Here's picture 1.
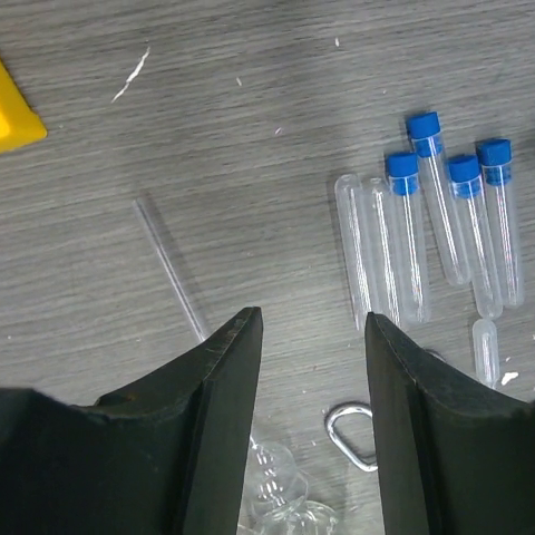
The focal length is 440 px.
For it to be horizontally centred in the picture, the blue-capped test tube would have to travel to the left.
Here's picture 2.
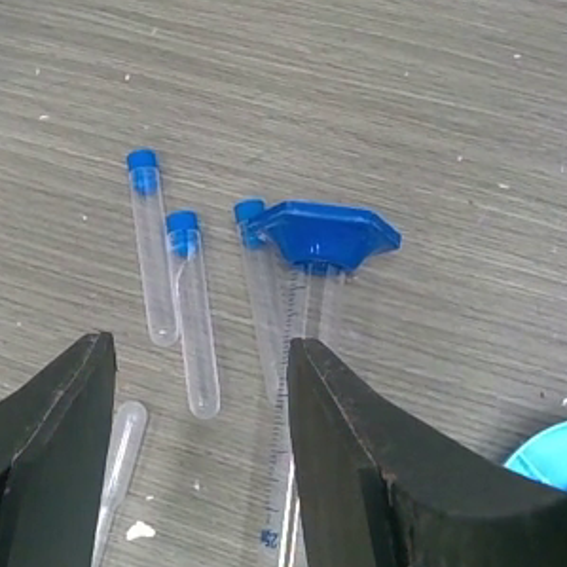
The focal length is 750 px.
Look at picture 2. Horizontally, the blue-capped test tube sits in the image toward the left.
